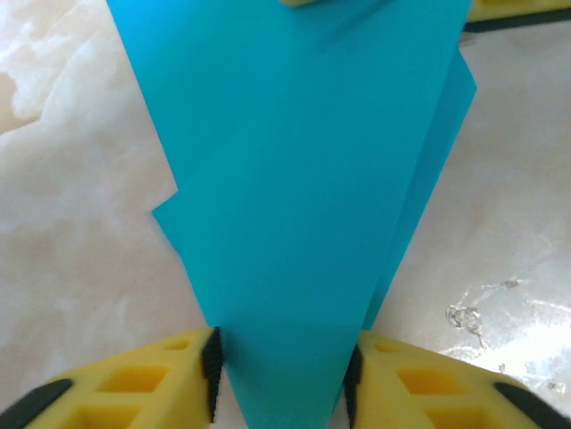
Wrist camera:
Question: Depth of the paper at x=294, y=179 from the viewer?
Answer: 9.7 cm

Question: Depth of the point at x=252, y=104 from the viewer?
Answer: 10.6 cm

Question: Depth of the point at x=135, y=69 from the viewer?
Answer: 12.0 cm

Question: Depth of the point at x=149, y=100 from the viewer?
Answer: 11.8 cm

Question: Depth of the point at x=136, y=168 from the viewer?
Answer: 11.8 cm

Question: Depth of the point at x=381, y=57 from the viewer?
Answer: 8.9 cm

